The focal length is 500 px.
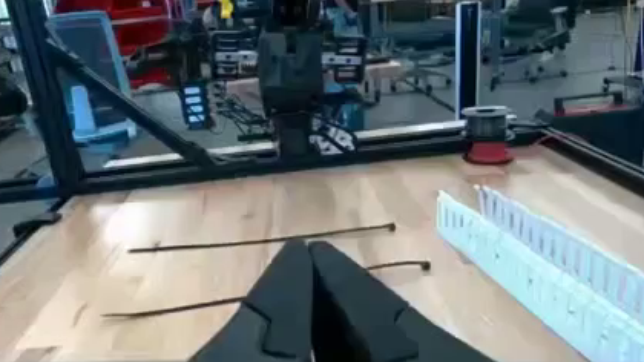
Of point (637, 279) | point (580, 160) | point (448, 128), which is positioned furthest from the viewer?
point (448, 128)

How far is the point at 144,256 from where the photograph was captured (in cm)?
52.2

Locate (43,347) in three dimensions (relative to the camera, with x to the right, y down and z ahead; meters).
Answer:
(-0.228, 0.136, 0.381)

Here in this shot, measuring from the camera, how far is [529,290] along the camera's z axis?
395 mm

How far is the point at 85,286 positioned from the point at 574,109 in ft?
8.323

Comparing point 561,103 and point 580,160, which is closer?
point 580,160

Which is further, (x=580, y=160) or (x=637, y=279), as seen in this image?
(x=580, y=160)

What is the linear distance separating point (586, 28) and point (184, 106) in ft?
12.260

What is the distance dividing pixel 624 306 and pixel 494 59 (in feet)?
14.584

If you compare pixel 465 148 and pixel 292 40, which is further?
pixel 465 148

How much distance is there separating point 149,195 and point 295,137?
23.4 centimetres

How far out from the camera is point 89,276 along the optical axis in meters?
0.486

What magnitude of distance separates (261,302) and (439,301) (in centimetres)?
35.8

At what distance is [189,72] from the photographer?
2238 mm

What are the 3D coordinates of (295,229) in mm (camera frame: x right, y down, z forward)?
(-32, 54, 560)

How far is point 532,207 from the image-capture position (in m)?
0.565

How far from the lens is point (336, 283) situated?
0.280 feet

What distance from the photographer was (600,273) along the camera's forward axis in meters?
0.389

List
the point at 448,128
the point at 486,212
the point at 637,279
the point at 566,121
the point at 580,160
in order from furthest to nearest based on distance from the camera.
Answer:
1. the point at 566,121
2. the point at 448,128
3. the point at 580,160
4. the point at 486,212
5. the point at 637,279

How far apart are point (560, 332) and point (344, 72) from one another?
38.1cm

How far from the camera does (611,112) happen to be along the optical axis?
8.099ft

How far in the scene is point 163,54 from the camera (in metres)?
2.227

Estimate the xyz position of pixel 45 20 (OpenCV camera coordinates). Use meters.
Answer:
(-0.389, -0.226, 0.653)
